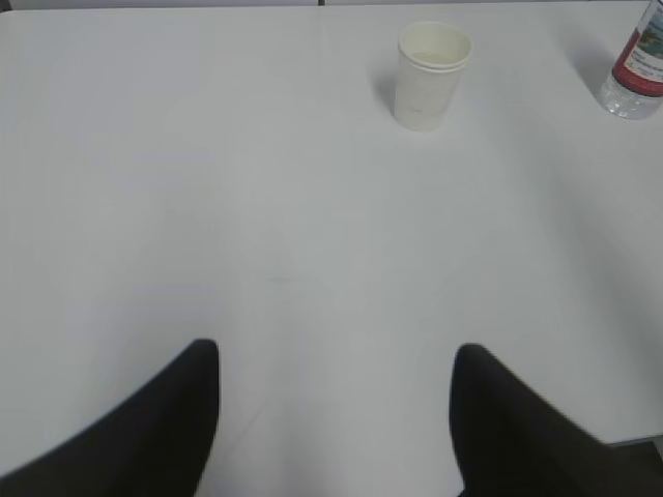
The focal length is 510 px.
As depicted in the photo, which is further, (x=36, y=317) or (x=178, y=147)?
(x=178, y=147)

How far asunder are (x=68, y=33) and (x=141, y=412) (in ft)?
2.122

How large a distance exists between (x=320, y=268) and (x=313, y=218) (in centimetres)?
5.3

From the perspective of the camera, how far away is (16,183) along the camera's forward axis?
0.461 m

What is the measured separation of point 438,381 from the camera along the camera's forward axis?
0.368 metres

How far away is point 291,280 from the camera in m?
0.415

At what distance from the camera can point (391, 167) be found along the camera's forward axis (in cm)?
50.1

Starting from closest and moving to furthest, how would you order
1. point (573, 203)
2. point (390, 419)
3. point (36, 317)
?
point (390, 419) < point (36, 317) < point (573, 203)

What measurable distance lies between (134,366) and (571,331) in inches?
12.90

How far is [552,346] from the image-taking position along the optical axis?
0.389m

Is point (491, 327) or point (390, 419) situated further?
point (491, 327)

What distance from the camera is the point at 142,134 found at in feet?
1.671

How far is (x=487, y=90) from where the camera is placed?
581 millimetres

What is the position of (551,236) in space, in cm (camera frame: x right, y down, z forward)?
(19.5, 0.4, 45.5)

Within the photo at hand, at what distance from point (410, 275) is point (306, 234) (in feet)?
0.318

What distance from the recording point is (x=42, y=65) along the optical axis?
0.567 metres

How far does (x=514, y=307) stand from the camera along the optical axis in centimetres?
40.9

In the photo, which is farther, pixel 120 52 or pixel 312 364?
pixel 120 52

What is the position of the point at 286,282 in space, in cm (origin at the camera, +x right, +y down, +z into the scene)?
(-3.7, 4.1, 41.3)

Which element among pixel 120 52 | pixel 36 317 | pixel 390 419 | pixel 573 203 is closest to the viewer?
pixel 390 419

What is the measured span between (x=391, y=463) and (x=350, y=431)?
0.032 m

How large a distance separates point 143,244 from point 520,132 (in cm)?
39.1

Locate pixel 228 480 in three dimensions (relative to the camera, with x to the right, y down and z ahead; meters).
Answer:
(-0.064, 0.156, 0.321)
